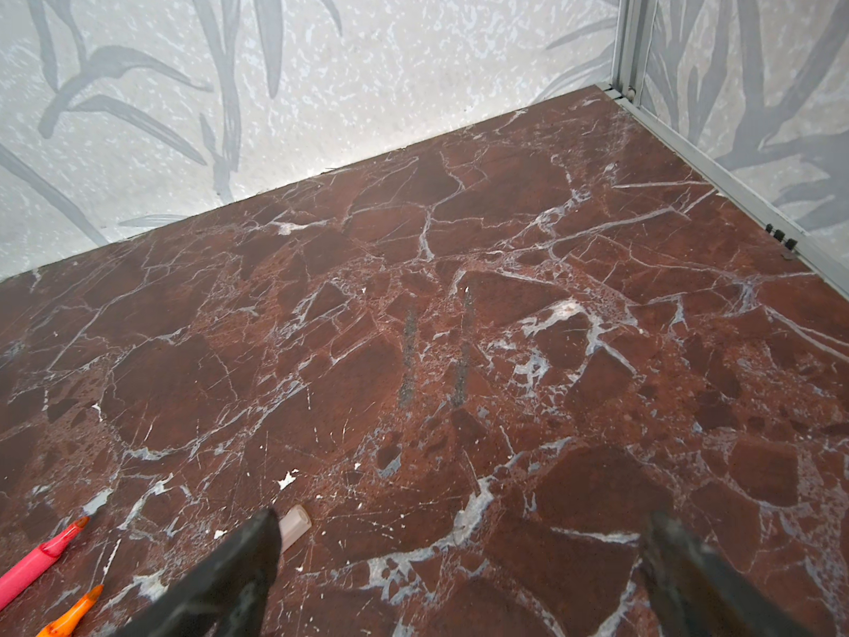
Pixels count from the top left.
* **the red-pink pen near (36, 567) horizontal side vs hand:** left
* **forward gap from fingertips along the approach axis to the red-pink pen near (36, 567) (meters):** 0.087
